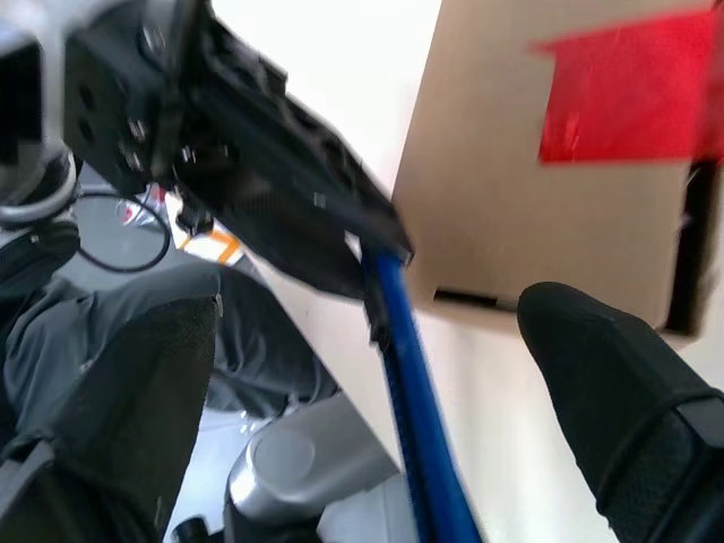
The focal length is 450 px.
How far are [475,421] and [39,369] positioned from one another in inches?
26.31

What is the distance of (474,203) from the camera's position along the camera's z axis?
0.143 m

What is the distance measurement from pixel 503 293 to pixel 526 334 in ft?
0.118

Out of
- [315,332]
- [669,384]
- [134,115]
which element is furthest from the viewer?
[315,332]

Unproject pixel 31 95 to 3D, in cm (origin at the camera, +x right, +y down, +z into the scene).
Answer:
(-9.6, -5.1, 13.2)

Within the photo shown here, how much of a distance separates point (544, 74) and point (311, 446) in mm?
345

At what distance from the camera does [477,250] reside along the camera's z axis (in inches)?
5.43

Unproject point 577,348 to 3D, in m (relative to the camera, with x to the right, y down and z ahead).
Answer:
(0.039, 0.014, 0.077)

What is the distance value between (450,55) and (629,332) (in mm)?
131

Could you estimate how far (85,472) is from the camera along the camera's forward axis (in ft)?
0.181

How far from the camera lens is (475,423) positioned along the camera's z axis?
7.24 inches

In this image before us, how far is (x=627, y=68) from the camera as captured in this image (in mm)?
126

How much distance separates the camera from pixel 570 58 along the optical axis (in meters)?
0.137

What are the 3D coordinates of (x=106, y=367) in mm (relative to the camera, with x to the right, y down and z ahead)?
(-36, 15, 65)

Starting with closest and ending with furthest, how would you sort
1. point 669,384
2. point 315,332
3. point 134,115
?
1. point 669,384
2. point 134,115
3. point 315,332

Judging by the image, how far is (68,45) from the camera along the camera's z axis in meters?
0.112

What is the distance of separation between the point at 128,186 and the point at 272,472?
0.316 m

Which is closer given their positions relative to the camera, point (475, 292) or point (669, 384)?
point (669, 384)

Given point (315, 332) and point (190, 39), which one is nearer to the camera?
point (190, 39)

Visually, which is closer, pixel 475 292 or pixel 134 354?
pixel 134 354

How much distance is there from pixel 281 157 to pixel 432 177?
0.060 metres

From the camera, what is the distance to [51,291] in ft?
2.312

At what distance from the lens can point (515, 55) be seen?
149mm
